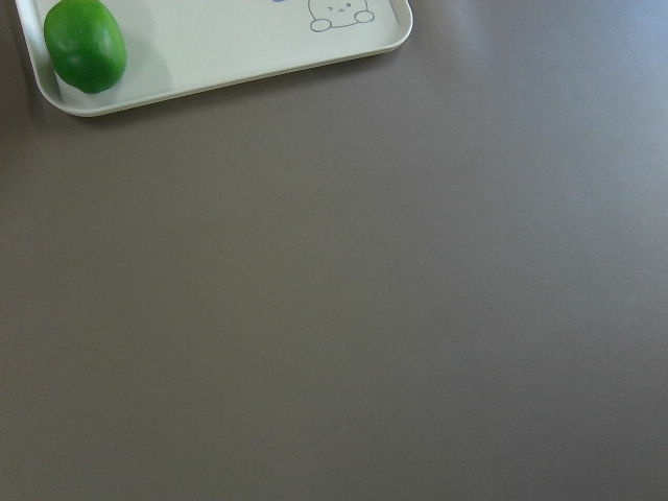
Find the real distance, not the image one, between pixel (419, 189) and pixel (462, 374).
15.1 cm
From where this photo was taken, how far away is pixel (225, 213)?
36.7 cm
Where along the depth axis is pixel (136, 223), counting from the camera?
35.4 cm
